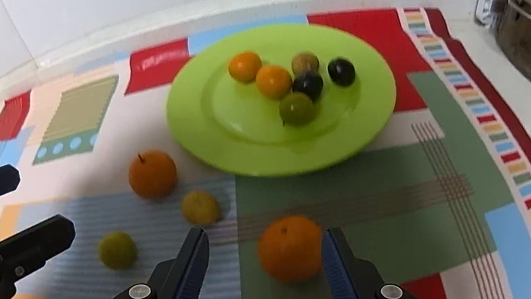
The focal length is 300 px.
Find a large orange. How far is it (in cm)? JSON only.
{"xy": [291, 248], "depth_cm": 15.9}
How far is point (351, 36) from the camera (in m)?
0.30
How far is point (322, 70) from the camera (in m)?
0.29
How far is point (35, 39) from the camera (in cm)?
33.4
